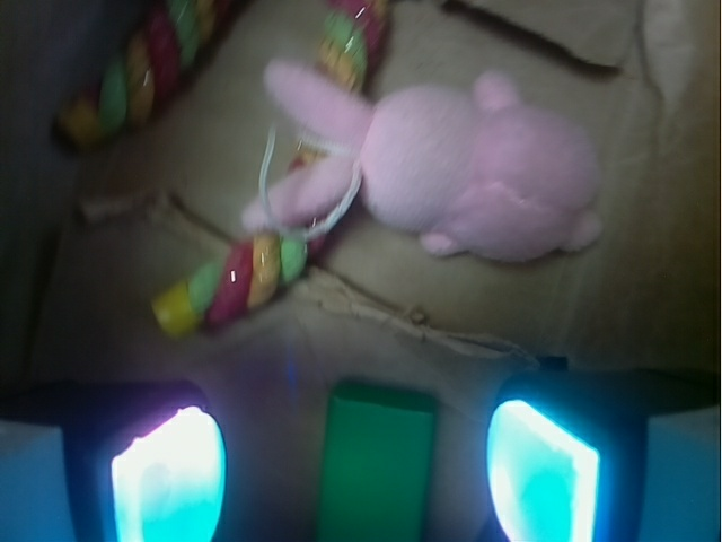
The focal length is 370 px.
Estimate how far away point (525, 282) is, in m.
0.140
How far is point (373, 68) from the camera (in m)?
0.148
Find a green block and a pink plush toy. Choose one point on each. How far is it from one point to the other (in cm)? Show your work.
Green block: pixel (379, 428), depth: about 11.9 cm
Pink plush toy: pixel (480, 172), depth: about 10.2 cm
Offset in the image plane: about 8.2 cm
Depth offset = 11.9 - 10.2 = 1.7 cm
Distance = sqrt(offset in the image plane^2 + depth offset^2) = sqrt(8.2^2 + 1.7^2) = 8.4 cm
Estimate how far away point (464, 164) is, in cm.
10.1
